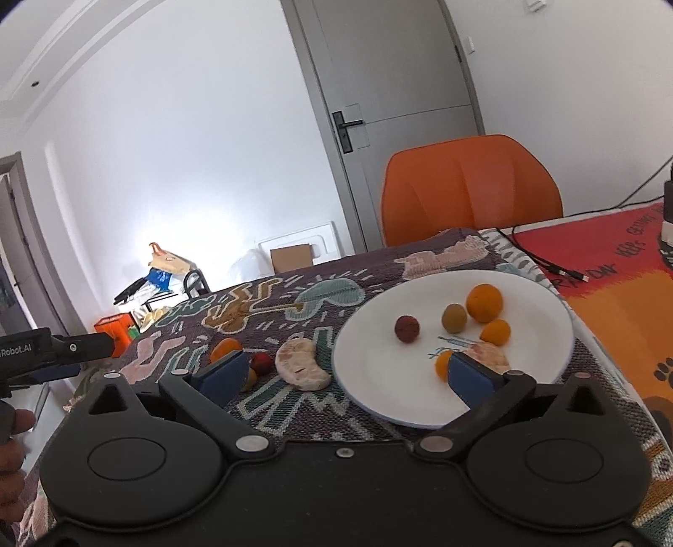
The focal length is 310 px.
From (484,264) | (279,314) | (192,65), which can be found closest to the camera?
(484,264)

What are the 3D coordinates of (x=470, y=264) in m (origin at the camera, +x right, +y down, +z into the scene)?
(0.168, -0.020, 0.403)

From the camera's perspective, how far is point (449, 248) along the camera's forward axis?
0.481m

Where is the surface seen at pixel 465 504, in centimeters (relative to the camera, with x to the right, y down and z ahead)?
(2.0, 3.7, 3.9)

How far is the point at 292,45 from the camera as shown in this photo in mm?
1349

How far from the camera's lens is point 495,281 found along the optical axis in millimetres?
299

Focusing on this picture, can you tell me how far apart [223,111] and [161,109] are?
0.453 metres

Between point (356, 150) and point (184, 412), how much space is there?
168.7cm

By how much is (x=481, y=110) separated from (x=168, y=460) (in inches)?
72.83

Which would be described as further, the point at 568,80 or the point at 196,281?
the point at 196,281

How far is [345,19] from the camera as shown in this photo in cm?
127.5

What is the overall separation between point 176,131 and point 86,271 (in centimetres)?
147.8

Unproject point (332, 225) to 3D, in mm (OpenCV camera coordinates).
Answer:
(-79, -303, 1744)

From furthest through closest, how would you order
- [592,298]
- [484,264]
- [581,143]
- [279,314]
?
[581,143], [279,314], [484,264], [592,298]

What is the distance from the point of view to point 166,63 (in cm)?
136.0

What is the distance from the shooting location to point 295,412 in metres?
0.258

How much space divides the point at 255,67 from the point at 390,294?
169.8cm

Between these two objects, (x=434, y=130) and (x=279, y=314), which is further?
(x=434, y=130)

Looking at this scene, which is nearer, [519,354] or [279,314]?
[519,354]

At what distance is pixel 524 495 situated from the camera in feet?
0.123

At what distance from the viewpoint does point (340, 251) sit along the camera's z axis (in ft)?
5.875

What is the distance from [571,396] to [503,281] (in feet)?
0.821

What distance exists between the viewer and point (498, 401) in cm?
7.0
